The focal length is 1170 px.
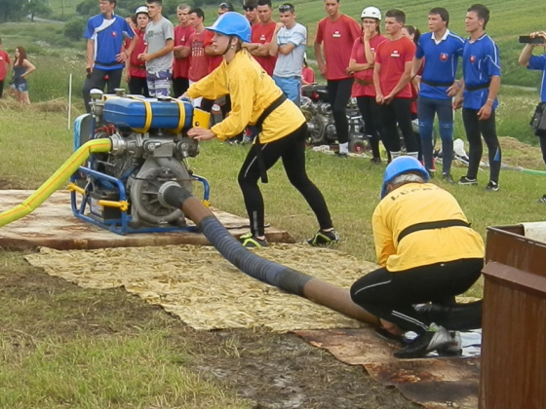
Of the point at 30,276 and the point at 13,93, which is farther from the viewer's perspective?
the point at 13,93

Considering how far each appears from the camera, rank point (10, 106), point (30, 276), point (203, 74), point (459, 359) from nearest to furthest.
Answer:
point (459, 359) → point (30, 276) → point (203, 74) → point (10, 106)

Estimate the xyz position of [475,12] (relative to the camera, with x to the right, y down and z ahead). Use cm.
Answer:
(222, -212, 1291)

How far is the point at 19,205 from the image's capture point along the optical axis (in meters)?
8.60

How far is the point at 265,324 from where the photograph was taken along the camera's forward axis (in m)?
6.43

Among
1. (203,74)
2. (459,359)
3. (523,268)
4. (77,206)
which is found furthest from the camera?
(203,74)

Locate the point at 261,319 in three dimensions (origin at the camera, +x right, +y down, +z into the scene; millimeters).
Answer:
(-63, 648, 6551)

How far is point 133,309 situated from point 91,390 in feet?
5.28

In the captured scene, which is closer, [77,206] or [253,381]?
[253,381]

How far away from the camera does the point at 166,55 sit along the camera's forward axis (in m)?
16.0

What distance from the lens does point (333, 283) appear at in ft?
25.0

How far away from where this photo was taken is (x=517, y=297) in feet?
13.5

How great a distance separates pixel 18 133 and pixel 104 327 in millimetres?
10998

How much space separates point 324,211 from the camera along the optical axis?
29.7 feet

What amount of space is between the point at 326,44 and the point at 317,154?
181cm

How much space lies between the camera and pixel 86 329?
617cm

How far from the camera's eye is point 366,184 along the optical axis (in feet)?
43.1

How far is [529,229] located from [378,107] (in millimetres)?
9648

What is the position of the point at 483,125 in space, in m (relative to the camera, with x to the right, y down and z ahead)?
(2.35, -0.89, 13.13)

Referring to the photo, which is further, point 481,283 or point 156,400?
point 481,283

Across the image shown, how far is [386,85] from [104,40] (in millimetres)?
4086

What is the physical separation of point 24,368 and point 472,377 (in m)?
2.12

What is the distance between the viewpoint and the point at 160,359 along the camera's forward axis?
5593 mm
